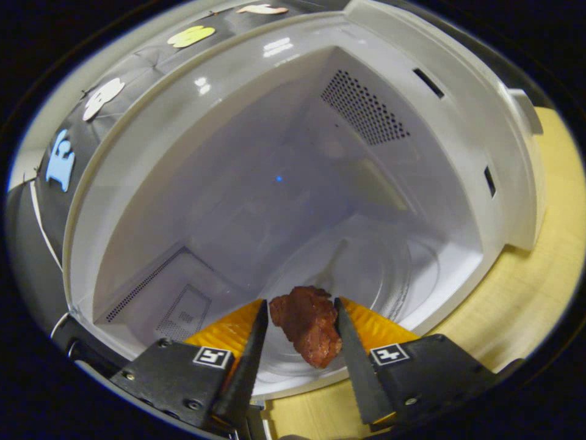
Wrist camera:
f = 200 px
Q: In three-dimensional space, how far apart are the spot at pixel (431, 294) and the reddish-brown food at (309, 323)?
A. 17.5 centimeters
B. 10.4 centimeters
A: B
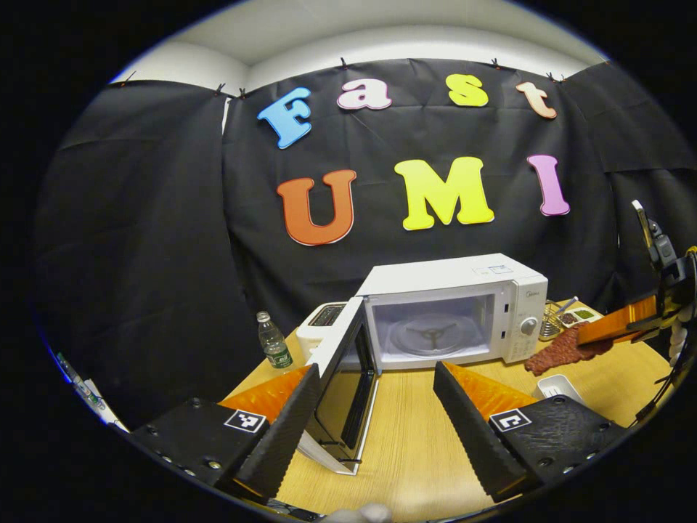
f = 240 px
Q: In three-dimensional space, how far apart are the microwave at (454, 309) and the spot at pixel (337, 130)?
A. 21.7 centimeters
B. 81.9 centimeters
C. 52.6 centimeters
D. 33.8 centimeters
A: B
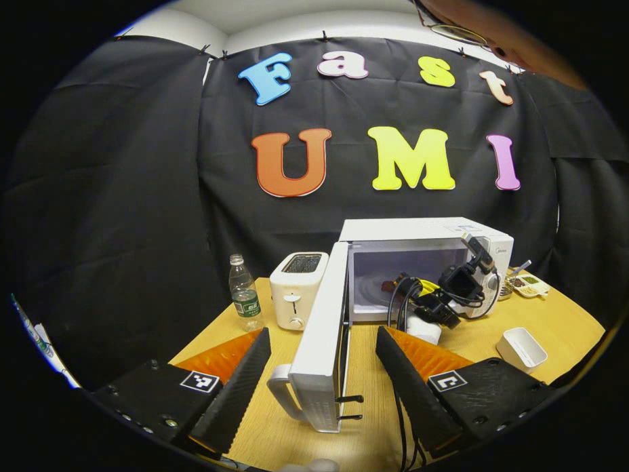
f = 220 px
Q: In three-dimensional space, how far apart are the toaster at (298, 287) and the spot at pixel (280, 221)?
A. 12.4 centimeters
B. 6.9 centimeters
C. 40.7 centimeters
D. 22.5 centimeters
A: C
